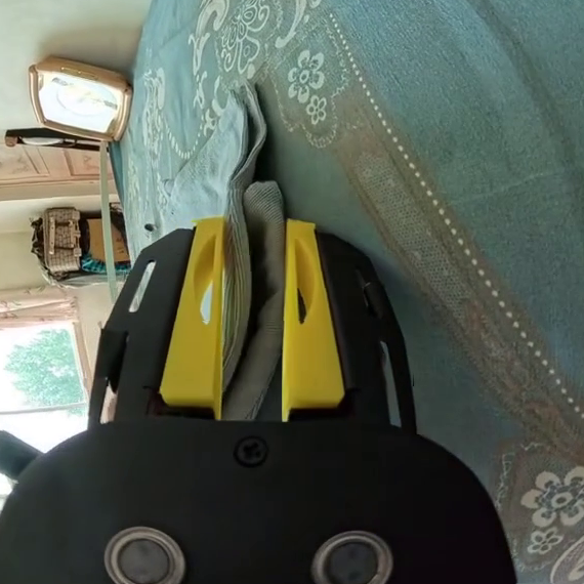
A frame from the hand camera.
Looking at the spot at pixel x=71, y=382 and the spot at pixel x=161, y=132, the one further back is the spot at pixel x=71, y=382.
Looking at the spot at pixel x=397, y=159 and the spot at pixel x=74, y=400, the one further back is the spot at pixel x=74, y=400.
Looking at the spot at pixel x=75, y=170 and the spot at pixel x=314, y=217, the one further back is the spot at pixel x=75, y=170.
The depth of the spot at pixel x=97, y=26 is 18.5 in.
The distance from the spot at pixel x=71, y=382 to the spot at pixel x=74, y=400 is 9.9 in.
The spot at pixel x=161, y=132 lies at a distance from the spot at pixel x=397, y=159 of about 21.9 in.
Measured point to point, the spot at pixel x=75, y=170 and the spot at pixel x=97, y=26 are 60.6 in apart.
